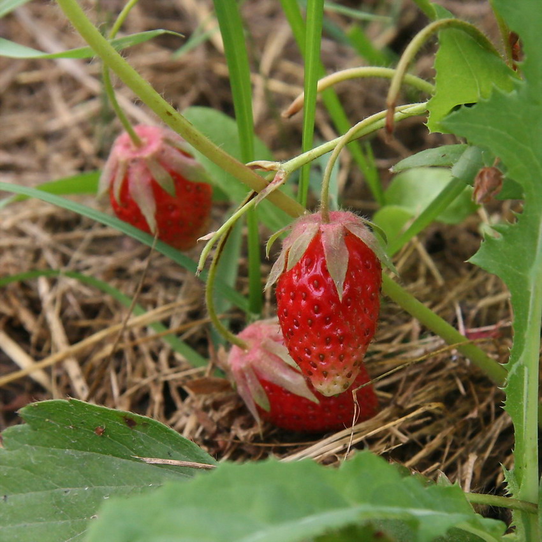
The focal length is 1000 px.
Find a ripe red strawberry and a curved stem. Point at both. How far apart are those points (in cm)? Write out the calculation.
Ripe red strawberry: pixel (328, 296), depth ≈ 18.9 cm
Curved stem: pixel (356, 76), depth ≈ 20.9 cm
Offset across the image ≈ 4.6 cm
Depth offset = 20.9 - 18.9 = 2.0 cm
Total distance = √(offset across the image² + depth offset²) = √(4.6² + 2.0²) = 5.0 cm
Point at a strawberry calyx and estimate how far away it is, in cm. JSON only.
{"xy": [329, 244], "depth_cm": 18.9}
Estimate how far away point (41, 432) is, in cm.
19.8
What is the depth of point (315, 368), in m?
0.19
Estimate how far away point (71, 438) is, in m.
0.20
